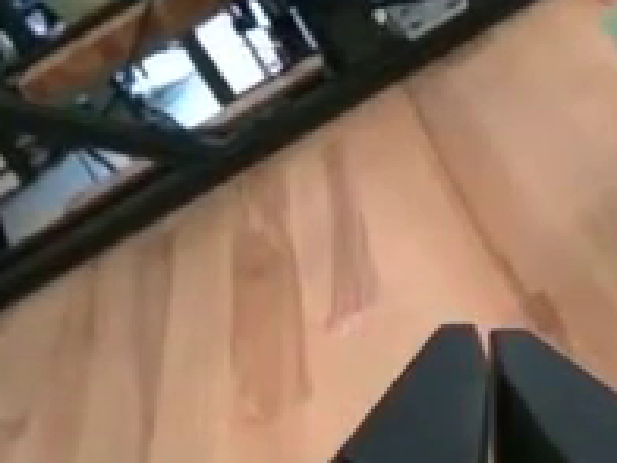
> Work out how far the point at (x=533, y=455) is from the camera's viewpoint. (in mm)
About 85 millimetres.
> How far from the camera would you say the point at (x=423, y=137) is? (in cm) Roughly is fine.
About 63 centimetres.
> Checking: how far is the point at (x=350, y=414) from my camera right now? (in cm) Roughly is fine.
About 43 centimetres.
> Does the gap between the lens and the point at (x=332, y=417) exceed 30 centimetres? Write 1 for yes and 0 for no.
1
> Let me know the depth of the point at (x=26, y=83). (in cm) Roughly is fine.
About 178 centimetres.
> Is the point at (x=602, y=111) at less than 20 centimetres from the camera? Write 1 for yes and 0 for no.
0
